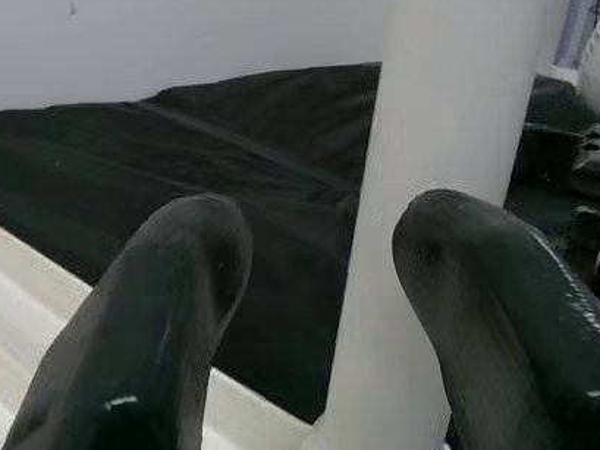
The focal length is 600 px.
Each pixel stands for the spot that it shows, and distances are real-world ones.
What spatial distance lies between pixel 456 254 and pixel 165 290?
37mm

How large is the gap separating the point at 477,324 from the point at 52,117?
19.41 inches

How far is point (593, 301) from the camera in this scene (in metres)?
0.068

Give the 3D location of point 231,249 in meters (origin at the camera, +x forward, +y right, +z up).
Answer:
(0.087, -0.010, -0.003)

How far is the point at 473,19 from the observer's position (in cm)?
14.2

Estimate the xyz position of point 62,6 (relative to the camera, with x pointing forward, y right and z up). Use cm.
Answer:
(50.0, -20.8, 19.1)

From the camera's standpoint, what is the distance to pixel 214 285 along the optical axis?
0.264ft

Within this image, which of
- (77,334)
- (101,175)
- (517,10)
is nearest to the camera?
(77,334)

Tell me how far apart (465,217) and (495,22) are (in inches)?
3.14

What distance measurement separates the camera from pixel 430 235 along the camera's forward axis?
0.087 m

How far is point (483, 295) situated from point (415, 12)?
9.9cm

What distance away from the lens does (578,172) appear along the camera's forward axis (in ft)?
0.647

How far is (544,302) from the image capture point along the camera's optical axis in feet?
0.216

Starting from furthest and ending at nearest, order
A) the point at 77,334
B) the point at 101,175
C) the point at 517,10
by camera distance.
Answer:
1. the point at 101,175
2. the point at 517,10
3. the point at 77,334

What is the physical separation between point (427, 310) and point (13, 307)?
10.15 inches

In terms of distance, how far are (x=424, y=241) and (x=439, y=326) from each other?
1.2 cm

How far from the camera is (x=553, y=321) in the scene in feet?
0.209

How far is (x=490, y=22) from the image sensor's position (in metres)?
0.142

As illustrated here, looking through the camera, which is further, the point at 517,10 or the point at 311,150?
the point at 311,150

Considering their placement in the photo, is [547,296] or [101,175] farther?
[101,175]

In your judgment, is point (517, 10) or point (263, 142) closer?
point (517, 10)

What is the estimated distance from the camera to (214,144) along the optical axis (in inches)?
19.58

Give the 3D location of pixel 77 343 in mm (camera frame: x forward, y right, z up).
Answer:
(63, -23, -12)
